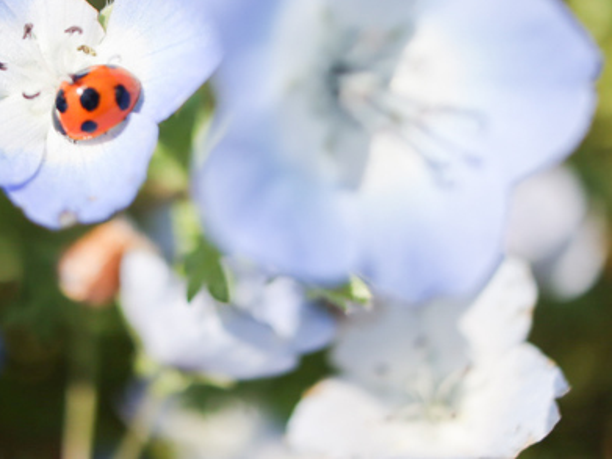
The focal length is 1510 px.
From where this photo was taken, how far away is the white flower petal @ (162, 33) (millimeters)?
It's 104 millimeters away.
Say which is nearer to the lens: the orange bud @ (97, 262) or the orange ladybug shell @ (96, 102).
The orange ladybug shell is nearer the lens.
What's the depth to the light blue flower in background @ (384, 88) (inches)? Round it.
It's roughly 4 inches from the lens.
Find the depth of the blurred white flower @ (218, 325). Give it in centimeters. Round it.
Close to 12 centimeters.
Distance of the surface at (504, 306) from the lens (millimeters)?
The surface at (504, 306) sits about 115 millimeters away.
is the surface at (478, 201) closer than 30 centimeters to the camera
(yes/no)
yes
